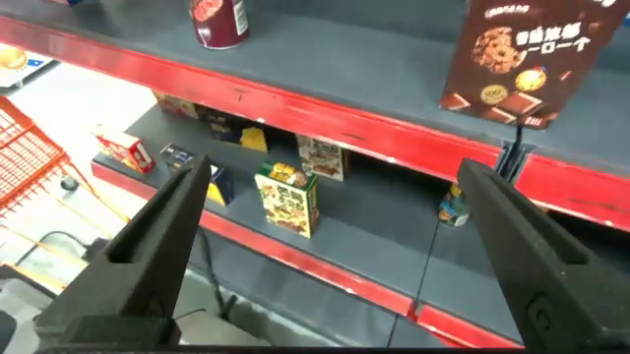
**Question:** Need the closer of the point at (x=341, y=251) and the point at (x=448, y=145) to the camera.
**Answer:** The point at (x=448, y=145) sits closer.

**Question:** Depth estimate for the point at (x=593, y=76), please. (Unit: metres) Roughly is fine.
**Answer:** Approximately 0.31 m.

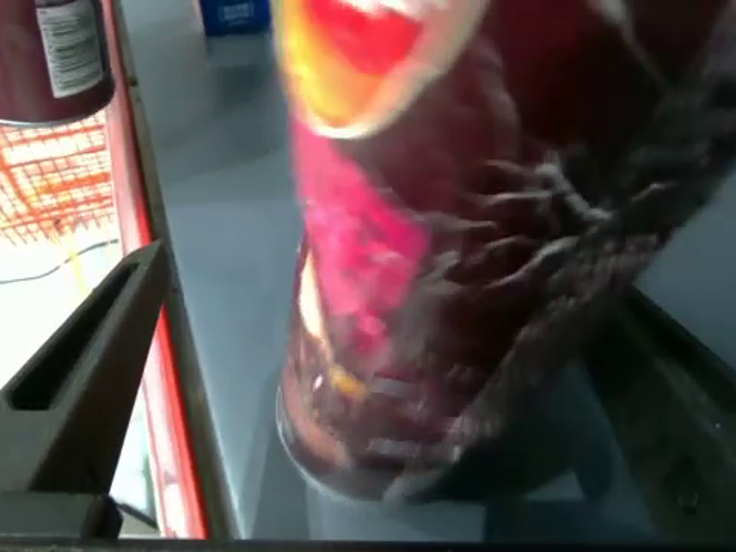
**Question:** Need the closer of the point at (x=192, y=439) and the point at (x=95, y=512) to the camera.
**Answer:** The point at (x=95, y=512) sits closer.

**Question:** Depth estimate for the point at (x=327, y=301), please. (Unit: metres) Roughly is fine.
**Answer:** Approximately 0.09 m.

